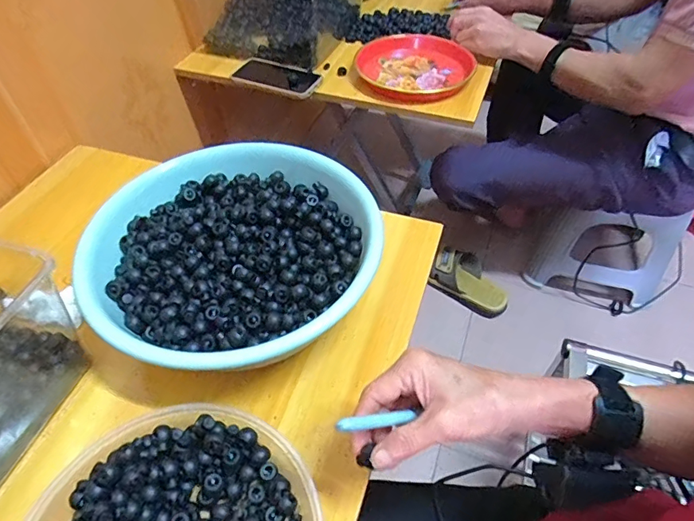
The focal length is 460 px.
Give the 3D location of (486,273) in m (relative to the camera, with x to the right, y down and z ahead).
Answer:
(0.348, 0.032, 1.146)

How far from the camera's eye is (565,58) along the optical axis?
2.542ft

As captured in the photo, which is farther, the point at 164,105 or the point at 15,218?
the point at 164,105

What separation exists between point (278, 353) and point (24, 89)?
1.892 feet

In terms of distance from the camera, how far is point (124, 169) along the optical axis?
686 mm

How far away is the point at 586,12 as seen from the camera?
1076 mm

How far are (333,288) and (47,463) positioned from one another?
31.1 cm

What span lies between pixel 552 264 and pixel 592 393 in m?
0.852

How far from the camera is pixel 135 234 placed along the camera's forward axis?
0.506 metres

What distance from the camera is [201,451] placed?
0.390 m

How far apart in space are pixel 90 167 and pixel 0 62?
165 mm

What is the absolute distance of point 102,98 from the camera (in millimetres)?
781

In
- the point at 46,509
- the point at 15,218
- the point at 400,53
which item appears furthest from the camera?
the point at 400,53

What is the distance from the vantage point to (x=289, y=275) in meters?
0.462

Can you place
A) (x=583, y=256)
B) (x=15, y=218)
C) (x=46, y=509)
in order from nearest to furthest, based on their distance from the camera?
(x=46, y=509), (x=15, y=218), (x=583, y=256)

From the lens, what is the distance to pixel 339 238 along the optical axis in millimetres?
497

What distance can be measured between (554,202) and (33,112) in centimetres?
92.8

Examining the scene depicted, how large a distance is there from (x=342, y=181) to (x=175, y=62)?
0.575 metres

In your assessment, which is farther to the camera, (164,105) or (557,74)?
(164,105)

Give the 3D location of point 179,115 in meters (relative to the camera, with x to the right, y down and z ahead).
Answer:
(-0.348, -0.303, 0.954)

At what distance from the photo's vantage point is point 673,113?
2.499ft

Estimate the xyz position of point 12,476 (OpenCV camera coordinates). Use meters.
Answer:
(-0.303, 0.196, 0.415)

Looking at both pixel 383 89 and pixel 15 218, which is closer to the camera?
pixel 15 218
